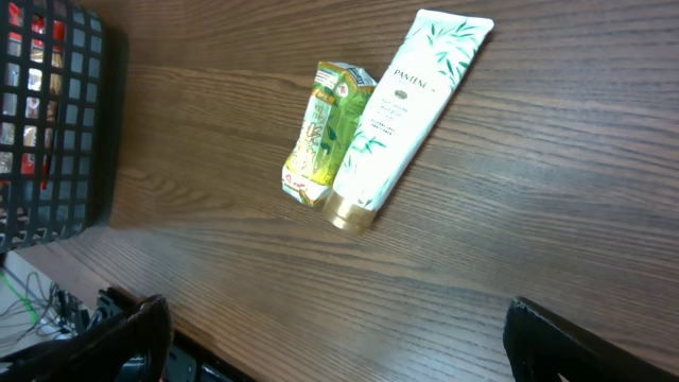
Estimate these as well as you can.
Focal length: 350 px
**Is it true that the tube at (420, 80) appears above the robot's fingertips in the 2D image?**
yes

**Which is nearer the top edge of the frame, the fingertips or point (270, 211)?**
point (270, 211)

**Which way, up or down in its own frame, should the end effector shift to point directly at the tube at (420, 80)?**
up

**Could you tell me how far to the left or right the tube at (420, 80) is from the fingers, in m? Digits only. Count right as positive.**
0.07

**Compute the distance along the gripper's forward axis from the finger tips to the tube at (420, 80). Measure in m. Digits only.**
0.24

